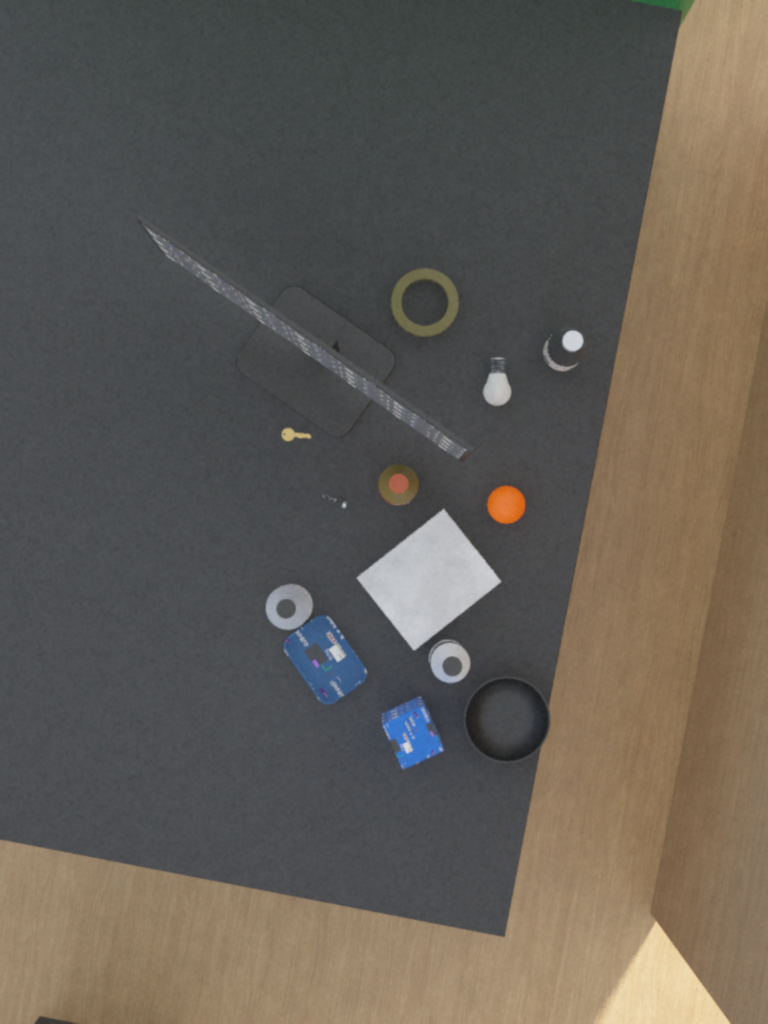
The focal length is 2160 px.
Operator: How far off is the spot at (238, 98) from the bottle at (564, 349)? Roughly is fine.
Robot: approx 0.7 meters
Operator: How far off is the spot at (590, 513) from the spot at (430, 271)? Roughly is fine.
Robot: approx 0.8 meters
Operator: How far off is the spot at (469, 719) from the spot at (555, 698)? Roughly is fine.
Robot: approx 0.7 meters
Operator: How far off is the spot at (419, 849) from the spot at (663, 829)? Roughly is fine.
Robot: approx 0.8 meters
